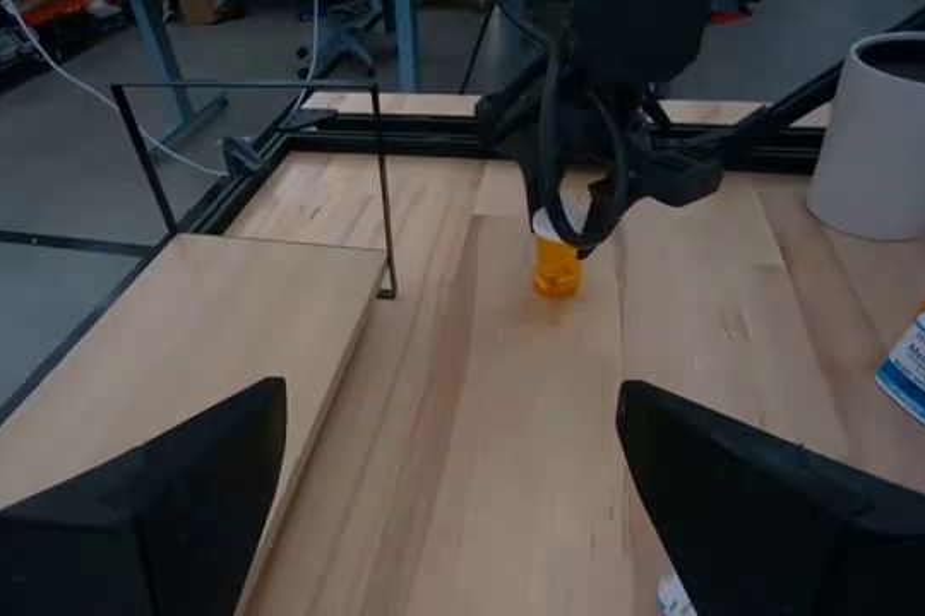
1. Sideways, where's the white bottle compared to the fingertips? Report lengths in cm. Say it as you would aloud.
Thirty-one centimetres right.
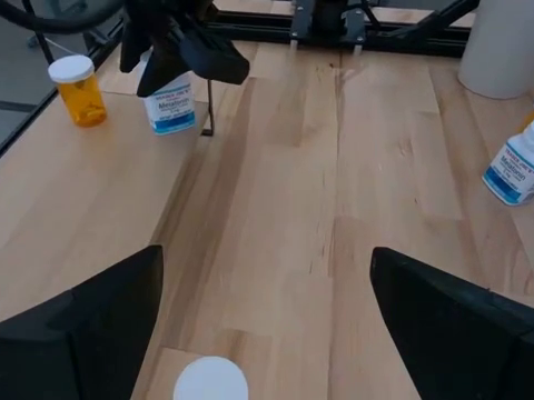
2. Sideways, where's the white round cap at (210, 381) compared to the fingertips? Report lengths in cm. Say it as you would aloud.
Three centimetres left.
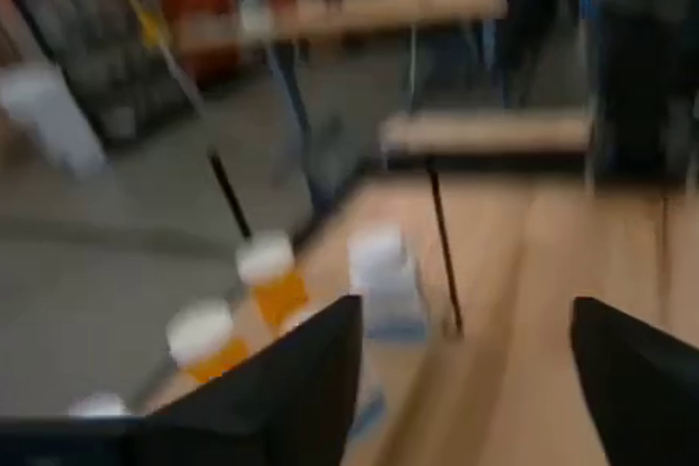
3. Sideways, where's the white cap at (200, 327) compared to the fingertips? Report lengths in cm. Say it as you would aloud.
Seventeen centimetres left.
